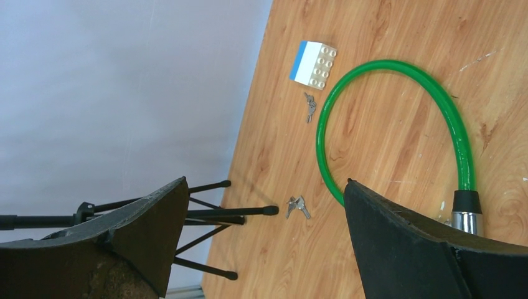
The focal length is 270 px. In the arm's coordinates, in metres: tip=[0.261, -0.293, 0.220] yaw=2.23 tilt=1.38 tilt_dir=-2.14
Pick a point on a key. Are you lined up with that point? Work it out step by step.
Key: pixel (312, 105)
Where the gripper would land if lowered straight down: (454, 204)
Error right in the picture ≈ -0.179 m
Error up in the picture ≈ 0.173 m
Picture right, in the arm's axes = (cos(yaw), sin(yaw)) = (cos(2.23), sin(2.23)) = (-0.612, 0.790)
Picture up, in the arm's axes = (-sin(yaw), cos(yaw)) = (-0.790, -0.612)
Move = error right × picture right + error up × picture up = -0.179 × (-0.612, 0.790) + 0.173 × (-0.790, -0.612) = (-0.027, -0.247) m
New position = tip + move = (0.261, -0.293) + (-0.027, -0.247) = (0.234, -0.540) m
Distance to move = √((-0.027)² + (-0.247)²) = 0.248 m
Lined up (within 0.02 m)? 0.248 ≥ 0.02, so no
